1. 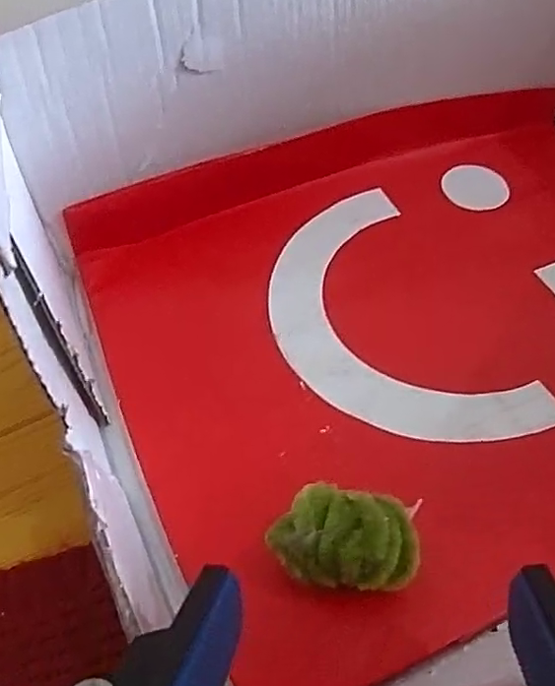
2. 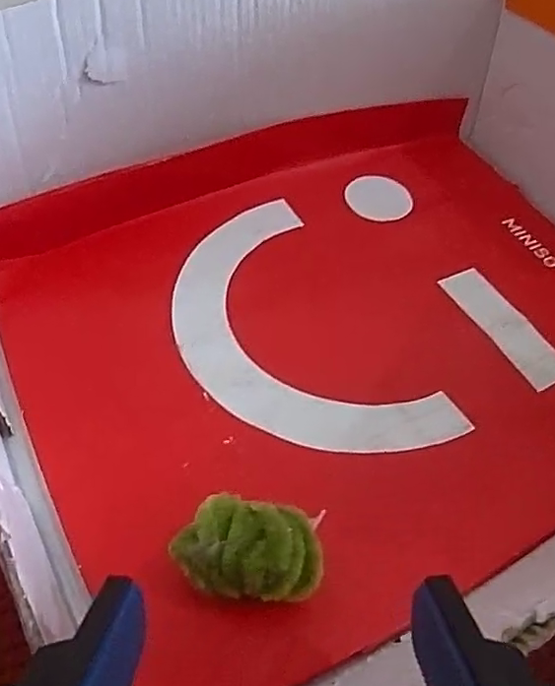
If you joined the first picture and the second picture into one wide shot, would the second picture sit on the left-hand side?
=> no
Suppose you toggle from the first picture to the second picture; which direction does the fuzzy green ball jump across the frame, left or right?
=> left
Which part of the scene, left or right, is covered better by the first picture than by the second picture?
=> left
